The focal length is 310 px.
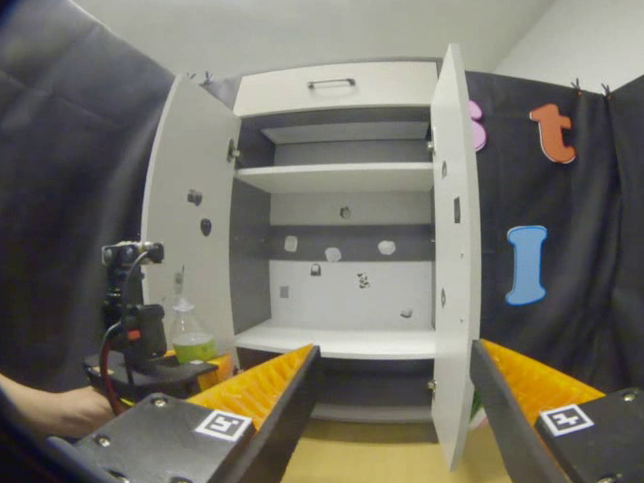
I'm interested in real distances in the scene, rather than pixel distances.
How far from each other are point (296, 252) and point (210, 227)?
0.386m

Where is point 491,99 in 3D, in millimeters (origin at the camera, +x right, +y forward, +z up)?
(609, 874, 607)

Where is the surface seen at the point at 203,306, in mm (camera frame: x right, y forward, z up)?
(-244, 566, -147)

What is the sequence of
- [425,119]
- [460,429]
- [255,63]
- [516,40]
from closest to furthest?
1. [460,429]
2. [425,119]
3. [516,40]
4. [255,63]

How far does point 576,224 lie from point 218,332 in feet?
3.943

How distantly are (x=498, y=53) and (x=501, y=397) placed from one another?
3.085 meters

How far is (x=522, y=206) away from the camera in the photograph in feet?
2.835

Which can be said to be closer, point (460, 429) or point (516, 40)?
point (460, 429)

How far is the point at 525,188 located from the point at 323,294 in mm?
804

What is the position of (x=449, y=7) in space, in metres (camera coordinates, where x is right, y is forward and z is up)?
(0.816, 1.452, 1.998)

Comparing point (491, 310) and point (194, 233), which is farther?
point (491, 310)

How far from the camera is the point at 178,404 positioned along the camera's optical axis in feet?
0.272

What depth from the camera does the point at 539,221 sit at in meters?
0.852

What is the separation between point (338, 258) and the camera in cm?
92.1

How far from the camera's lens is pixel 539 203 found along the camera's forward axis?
84.9cm

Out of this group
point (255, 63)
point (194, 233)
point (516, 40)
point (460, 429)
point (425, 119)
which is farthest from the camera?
point (255, 63)

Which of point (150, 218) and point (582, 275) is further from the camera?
point (582, 275)

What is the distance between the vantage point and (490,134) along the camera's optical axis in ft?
2.866

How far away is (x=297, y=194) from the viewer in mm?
944

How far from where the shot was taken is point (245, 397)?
4.05 inches

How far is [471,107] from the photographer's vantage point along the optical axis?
88.8cm

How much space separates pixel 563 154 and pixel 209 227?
46.80 inches

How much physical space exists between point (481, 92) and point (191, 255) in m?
1.121
